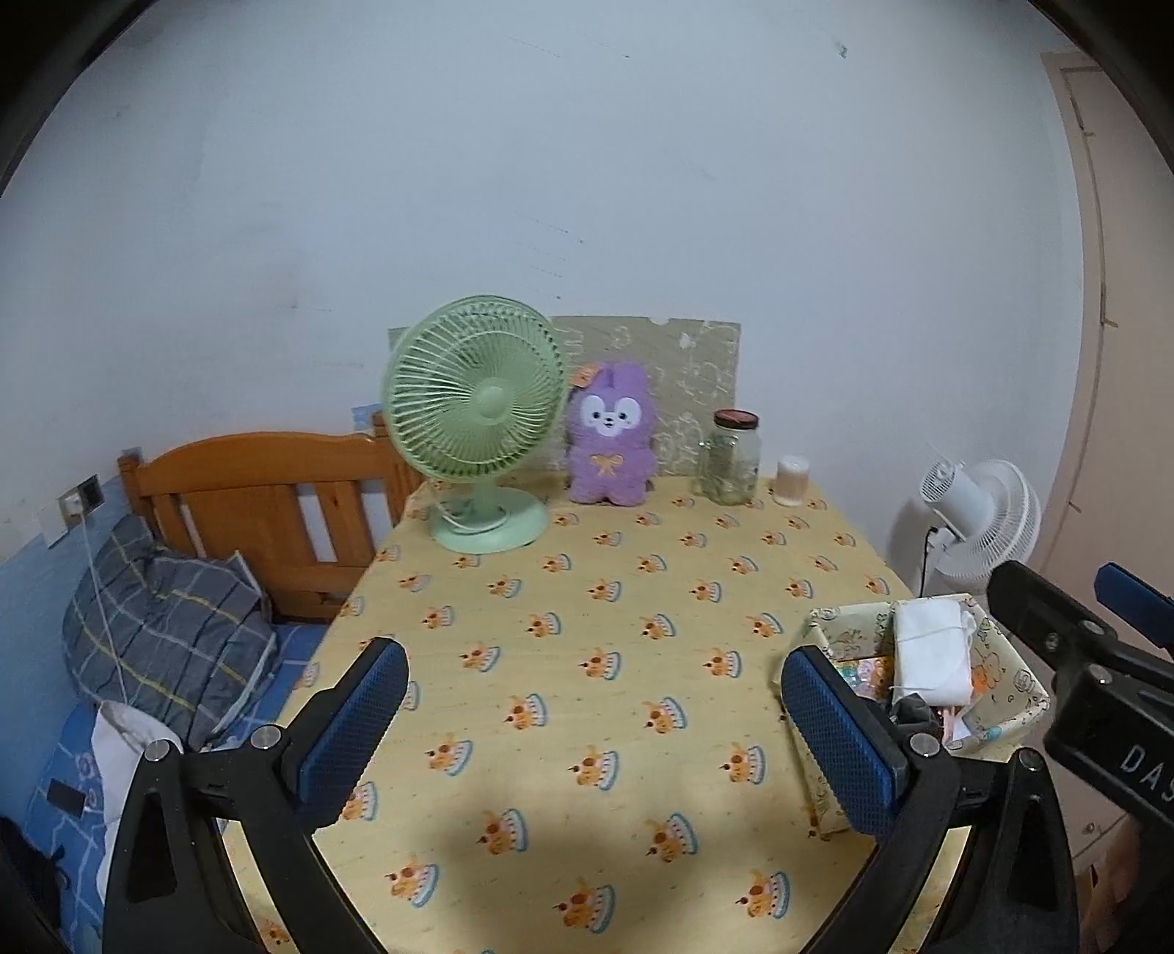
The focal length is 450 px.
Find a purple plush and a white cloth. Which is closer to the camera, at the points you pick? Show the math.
Purple plush: pixel (613, 412), depth ≈ 67.1 cm
White cloth: pixel (931, 630), depth ≈ 27.8 cm
Comparison: 27.8 < 67.1
Closer to the camera: white cloth
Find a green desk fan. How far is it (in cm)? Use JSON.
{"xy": [475, 382], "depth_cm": 44.6}
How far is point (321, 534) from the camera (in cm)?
82.9
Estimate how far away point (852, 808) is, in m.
0.06
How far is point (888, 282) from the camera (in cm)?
62.6
